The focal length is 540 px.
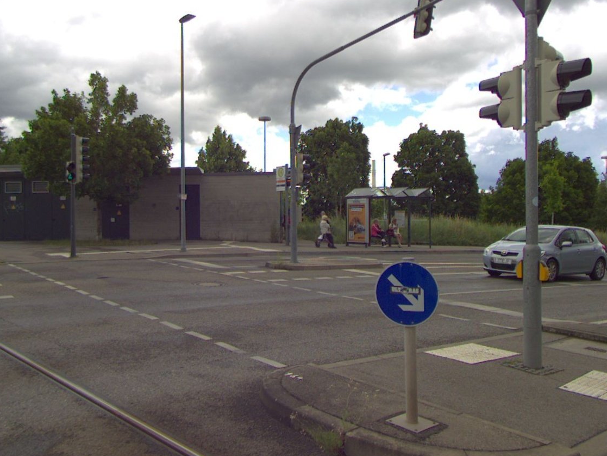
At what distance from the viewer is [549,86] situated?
17.6 ft

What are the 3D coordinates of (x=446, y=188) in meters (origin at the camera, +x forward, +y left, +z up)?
(45.17, -11.48, 3.17)

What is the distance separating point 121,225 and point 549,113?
2467cm

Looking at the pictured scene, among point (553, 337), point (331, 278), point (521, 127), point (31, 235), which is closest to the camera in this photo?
point (521, 127)

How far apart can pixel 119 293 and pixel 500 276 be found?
10095mm

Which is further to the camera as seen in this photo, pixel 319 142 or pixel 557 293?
pixel 319 142

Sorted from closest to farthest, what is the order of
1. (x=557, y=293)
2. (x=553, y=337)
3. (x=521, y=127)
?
1. (x=521, y=127)
2. (x=553, y=337)
3. (x=557, y=293)

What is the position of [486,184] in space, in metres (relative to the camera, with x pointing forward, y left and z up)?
(53.49, -17.21, 3.99)

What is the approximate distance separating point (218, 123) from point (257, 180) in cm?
1966

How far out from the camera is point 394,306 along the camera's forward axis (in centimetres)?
369

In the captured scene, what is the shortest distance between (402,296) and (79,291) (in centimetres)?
855

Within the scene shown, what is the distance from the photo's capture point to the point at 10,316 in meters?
8.00

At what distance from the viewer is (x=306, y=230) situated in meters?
32.6

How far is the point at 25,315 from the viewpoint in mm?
8035

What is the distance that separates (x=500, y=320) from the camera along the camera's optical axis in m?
8.78

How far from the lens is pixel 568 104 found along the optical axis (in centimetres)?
532

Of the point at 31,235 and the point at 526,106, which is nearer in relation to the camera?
the point at 526,106

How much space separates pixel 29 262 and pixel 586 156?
4860 cm

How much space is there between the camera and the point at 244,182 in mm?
27137

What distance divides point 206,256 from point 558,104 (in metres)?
14.3

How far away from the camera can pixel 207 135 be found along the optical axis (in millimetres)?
45370

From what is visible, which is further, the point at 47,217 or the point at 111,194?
the point at 47,217

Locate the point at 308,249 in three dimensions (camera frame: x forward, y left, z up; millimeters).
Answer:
(21220, -170, -808)
